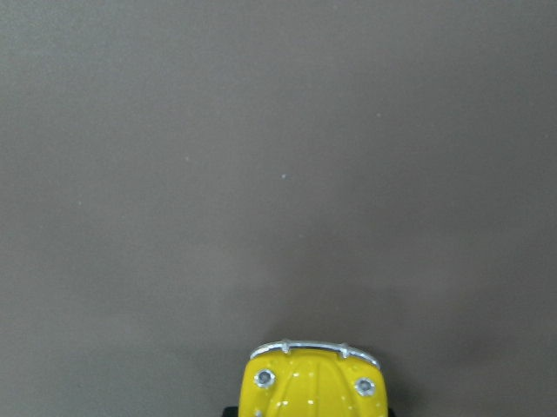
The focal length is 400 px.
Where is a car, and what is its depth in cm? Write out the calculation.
Pixel: (294, 378)
Opposite edges: (243, 378), (383, 378)
Size in pixels = 383 - 243 = 140 px
Real size ~ 4.5 cm
Distance = focal length * real size / size in pixels = 400 * 4.5 / 140 = 12.9 cm
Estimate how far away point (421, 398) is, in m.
0.15
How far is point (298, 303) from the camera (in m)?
0.15
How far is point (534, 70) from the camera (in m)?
0.14
